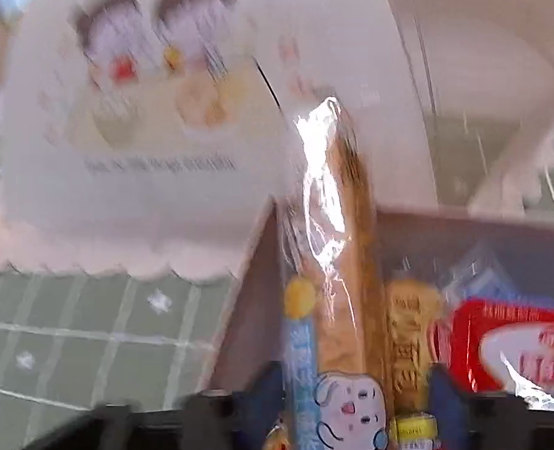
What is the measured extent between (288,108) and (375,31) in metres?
0.066

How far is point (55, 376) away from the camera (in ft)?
0.866

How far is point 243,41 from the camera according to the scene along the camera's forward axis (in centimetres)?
25.5

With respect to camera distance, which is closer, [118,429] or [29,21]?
[118,429]

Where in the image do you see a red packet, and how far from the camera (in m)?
(552, 348), 0.164 m

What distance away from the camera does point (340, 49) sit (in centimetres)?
24.0

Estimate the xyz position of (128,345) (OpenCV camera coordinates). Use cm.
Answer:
(-9.5, 7.2, 26.9)

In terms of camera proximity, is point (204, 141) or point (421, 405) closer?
point (421, 405)

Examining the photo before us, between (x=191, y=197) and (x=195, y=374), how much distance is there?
11.0 centimetres

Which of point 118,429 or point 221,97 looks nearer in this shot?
point 118,429

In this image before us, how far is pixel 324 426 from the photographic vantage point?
12.0 cm

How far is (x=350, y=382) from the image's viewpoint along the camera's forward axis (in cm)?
12.4

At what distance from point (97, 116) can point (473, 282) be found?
0.263 meters

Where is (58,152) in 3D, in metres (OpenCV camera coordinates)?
(-0.168, -0.057, 0.317)

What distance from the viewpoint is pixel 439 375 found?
0.109 meters

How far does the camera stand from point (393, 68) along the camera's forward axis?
233 millimetres

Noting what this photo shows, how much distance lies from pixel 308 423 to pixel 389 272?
4.42 inches

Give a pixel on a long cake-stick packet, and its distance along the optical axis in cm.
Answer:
(344, 292), 13.7 cm

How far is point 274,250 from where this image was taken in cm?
22.6
